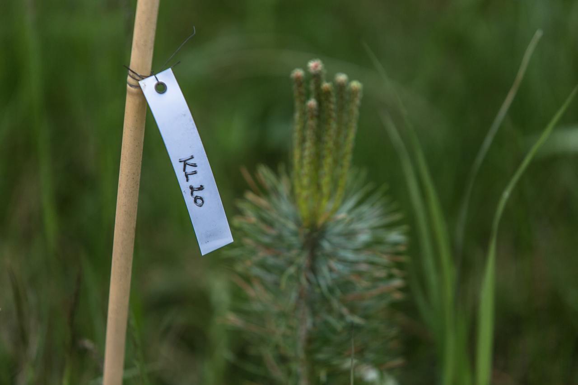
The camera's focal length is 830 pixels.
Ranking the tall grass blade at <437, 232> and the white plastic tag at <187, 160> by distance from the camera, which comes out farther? the tall grass blade
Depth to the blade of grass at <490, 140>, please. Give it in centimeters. About 52.6 centimetres from the camera.
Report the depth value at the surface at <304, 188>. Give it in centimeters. About 51.3 centimetres.
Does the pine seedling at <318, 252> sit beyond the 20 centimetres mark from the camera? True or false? True
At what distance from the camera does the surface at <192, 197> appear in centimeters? 43.7 centimetres from the camera.
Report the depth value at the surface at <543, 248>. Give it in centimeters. About 75.0 centimetres from the camera.
